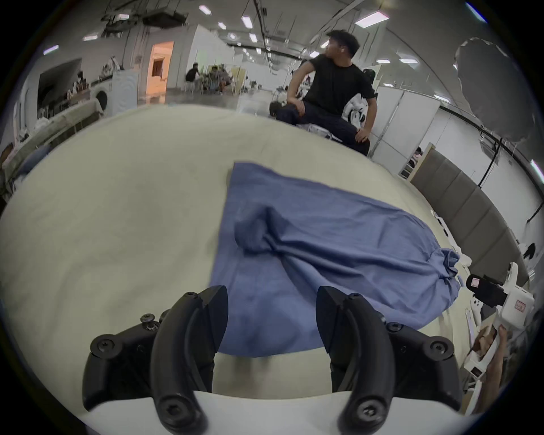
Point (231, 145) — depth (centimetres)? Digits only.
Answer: 37.0
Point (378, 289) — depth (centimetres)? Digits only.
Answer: 18.1
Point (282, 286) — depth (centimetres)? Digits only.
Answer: 15.5
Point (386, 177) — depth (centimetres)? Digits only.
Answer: 68.1
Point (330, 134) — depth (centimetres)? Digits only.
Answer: 117.6
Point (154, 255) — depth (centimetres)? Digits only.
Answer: 13.6
